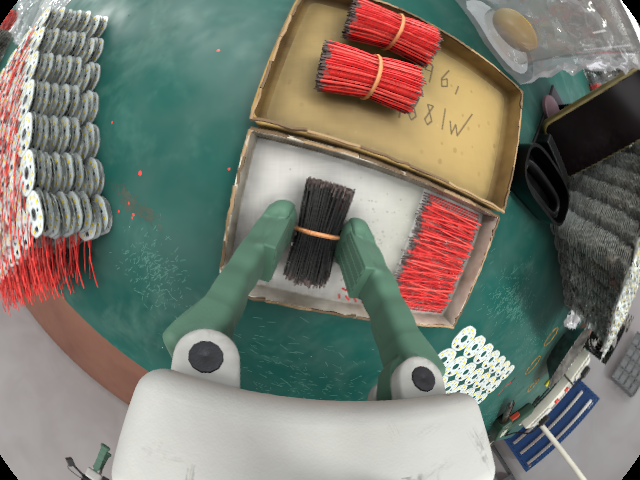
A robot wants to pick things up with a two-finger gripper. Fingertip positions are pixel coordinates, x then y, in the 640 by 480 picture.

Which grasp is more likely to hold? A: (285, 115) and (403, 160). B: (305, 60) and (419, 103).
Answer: B

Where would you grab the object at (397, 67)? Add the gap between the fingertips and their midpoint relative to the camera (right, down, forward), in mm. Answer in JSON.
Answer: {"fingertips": [[330, 37], [398, 139]], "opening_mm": 79, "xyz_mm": [27, -93, 116]}

